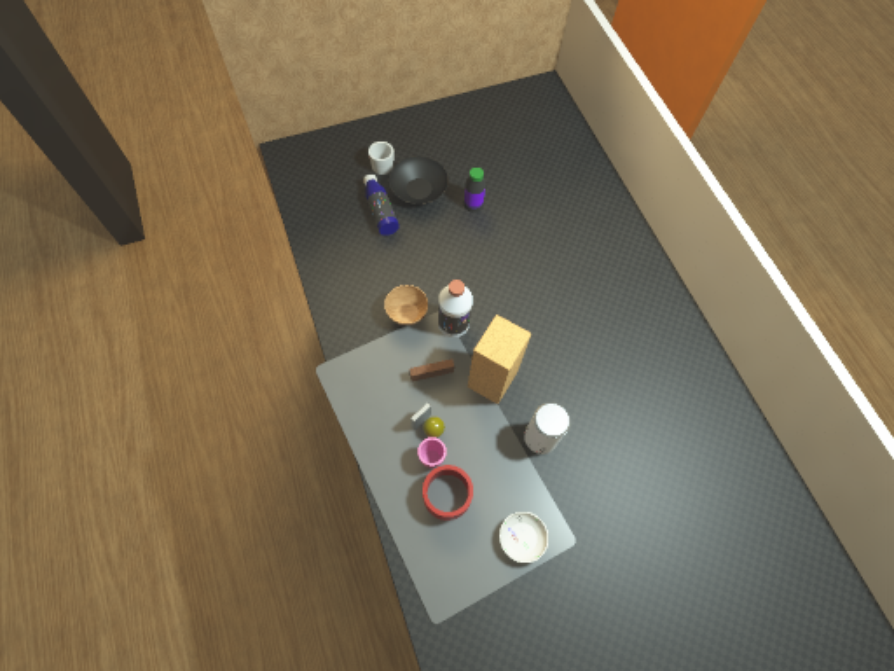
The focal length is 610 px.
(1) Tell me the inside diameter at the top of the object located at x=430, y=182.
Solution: 13.5 cm
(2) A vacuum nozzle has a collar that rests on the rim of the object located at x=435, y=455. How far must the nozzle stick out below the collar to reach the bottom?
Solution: 5.0 cm
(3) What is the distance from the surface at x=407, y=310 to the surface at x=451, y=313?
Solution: 14.7 cm
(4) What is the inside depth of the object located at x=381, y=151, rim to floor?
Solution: 5.0 cm
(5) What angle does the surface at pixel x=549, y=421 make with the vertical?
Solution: 89 deg
